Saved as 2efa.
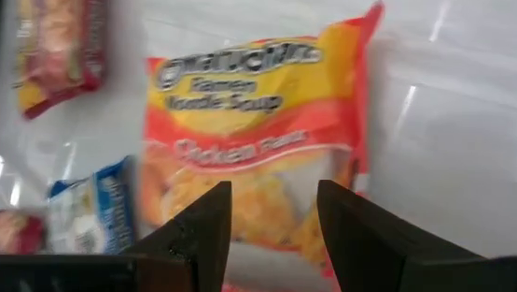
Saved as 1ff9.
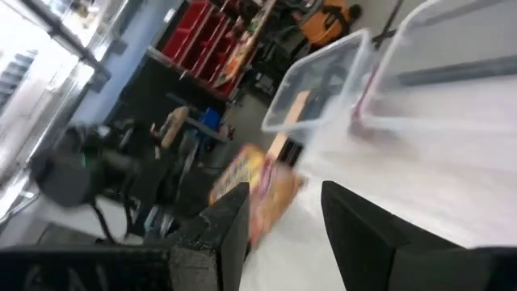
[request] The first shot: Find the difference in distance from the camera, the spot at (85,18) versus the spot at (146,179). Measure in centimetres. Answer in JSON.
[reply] {"result_cm": 5.9}
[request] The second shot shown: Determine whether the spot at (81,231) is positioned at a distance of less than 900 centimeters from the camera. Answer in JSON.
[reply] {"result": true}
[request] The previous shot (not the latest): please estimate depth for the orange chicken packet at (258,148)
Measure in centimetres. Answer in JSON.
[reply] {"result_cm": 14.9}
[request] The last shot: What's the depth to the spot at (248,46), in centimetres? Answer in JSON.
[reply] {"result_cm": 288.2}
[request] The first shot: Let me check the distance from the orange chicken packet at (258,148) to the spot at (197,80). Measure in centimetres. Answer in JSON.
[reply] {"result_cm": 5.5}
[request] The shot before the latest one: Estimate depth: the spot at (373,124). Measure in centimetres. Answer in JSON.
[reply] {"result_cm": 15.1}
